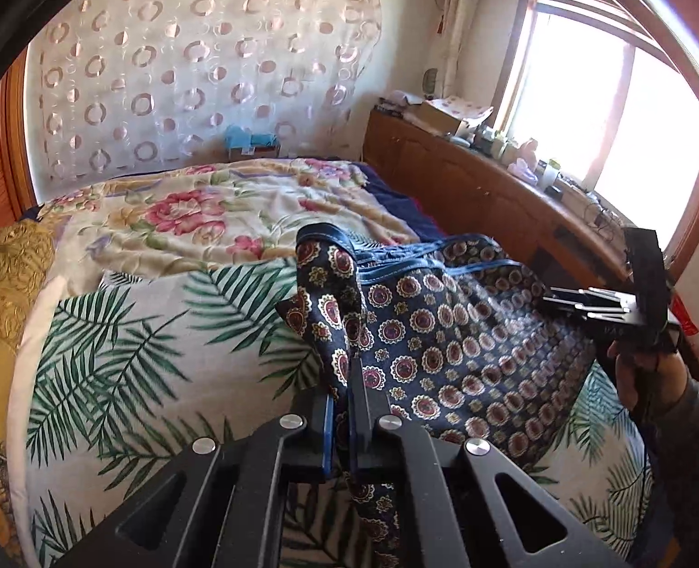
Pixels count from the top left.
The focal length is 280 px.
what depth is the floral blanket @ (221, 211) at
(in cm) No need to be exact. About 79 cm from the camera.
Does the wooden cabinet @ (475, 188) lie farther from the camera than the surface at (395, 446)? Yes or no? yes
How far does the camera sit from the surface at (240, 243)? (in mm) About 687 mm.
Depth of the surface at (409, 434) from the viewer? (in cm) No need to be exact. Estimated at 7 cm.
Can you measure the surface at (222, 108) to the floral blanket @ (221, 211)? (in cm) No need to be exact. That's roughly 114 cm.
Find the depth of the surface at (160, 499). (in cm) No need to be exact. That's 4 cm.
